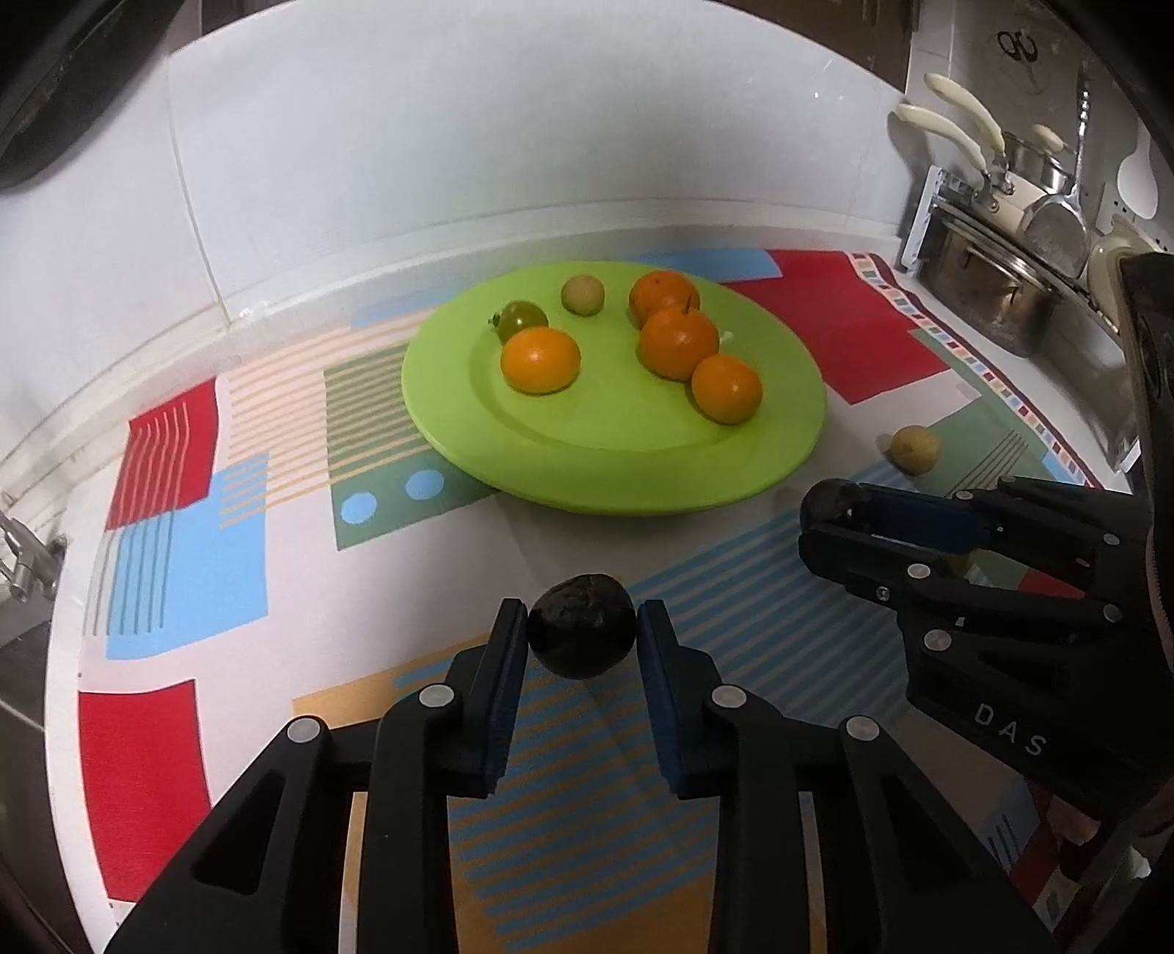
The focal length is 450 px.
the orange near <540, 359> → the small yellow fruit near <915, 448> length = 19.2 cm.
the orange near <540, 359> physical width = 3.7 cm.
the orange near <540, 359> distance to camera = 19.6 cm.
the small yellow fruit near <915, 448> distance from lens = 18.2 cm.
